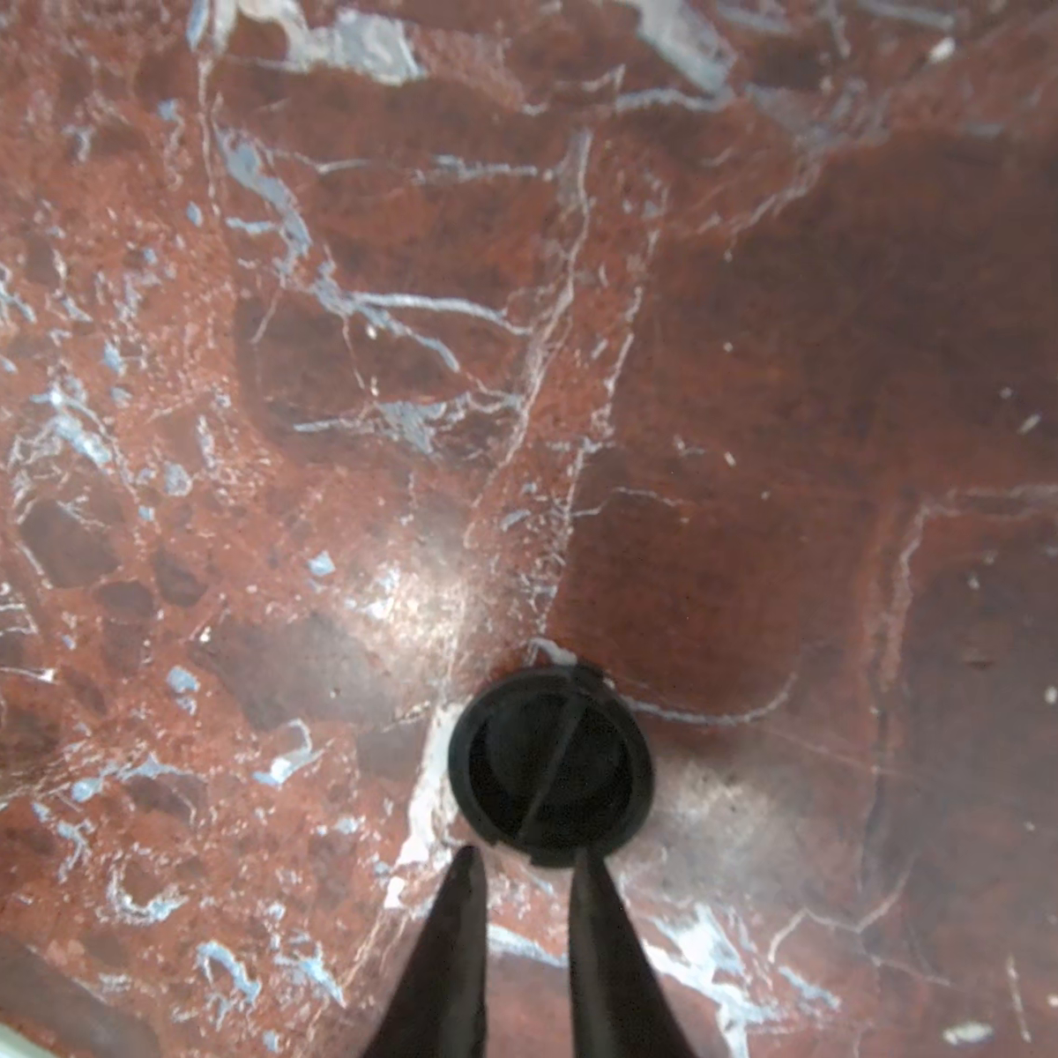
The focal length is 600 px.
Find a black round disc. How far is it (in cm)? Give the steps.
Position in the image: (550, 762)
Edges: (461, 809), (639, 728)
Apparent size = √((639 − 461)² + (809 − 728)²) = 196 px
Actual size ≈ 3.4 cm
Distance from the camera = focal length × actual size / apparent size = 600 × 3.4 / 196 = 10.4 cm
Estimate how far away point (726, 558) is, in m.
0.098
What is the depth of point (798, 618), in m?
0.098
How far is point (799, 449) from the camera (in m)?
0.093
